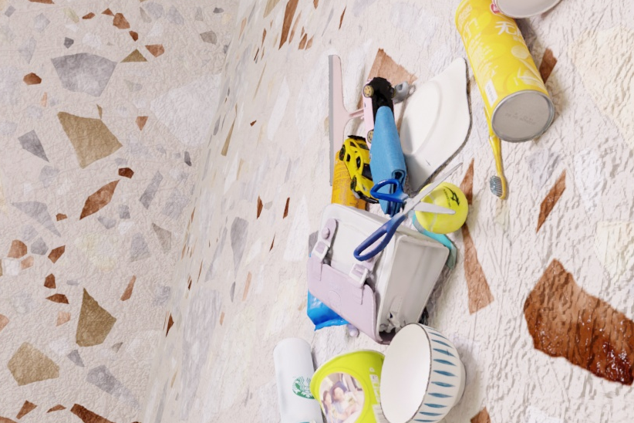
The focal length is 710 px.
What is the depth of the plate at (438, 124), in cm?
100.2
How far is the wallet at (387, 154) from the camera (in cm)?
102.5
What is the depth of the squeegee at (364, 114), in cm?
121.4
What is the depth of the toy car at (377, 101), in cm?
111.4
